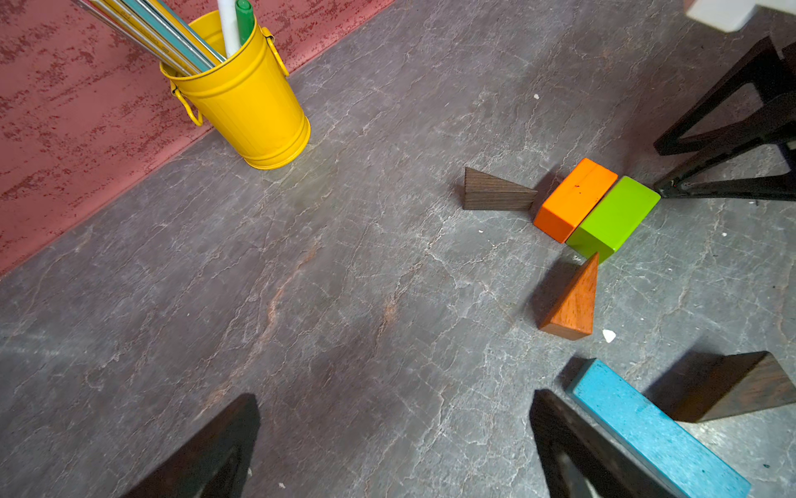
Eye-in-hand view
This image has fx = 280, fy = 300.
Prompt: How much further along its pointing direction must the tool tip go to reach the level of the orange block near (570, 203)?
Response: 15.2 centimetres

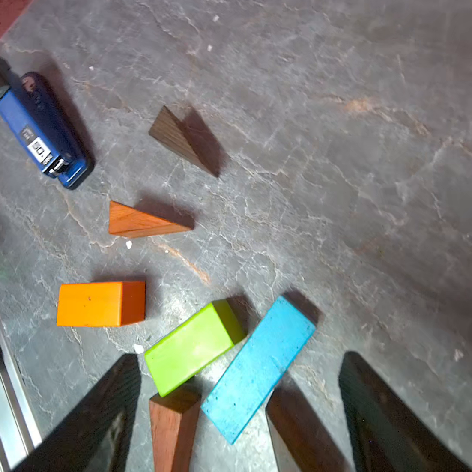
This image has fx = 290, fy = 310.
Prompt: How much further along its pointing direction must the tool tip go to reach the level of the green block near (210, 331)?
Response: 7.2 centimetres

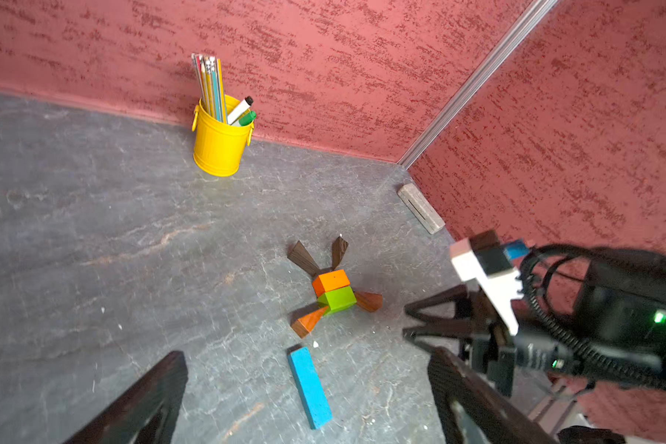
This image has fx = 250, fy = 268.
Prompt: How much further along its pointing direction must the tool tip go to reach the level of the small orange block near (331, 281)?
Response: 29.1 centimetres

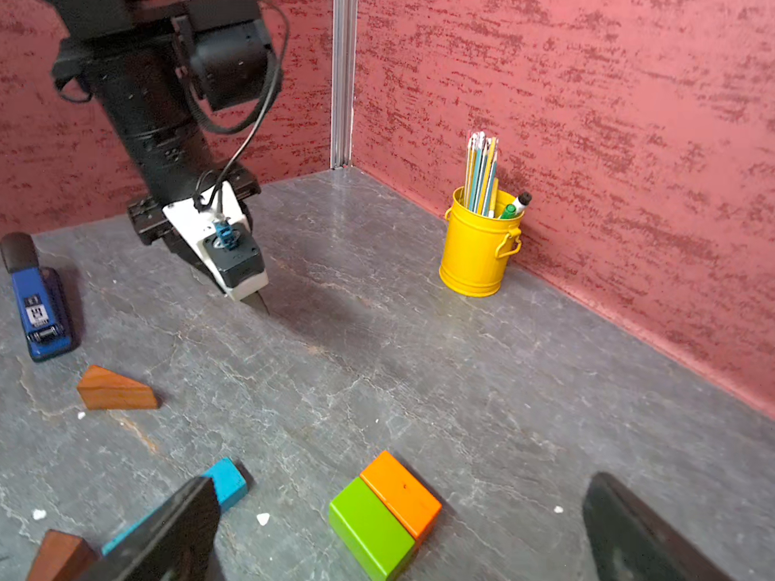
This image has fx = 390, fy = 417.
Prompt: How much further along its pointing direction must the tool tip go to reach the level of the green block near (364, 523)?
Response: 11.1 centimetres

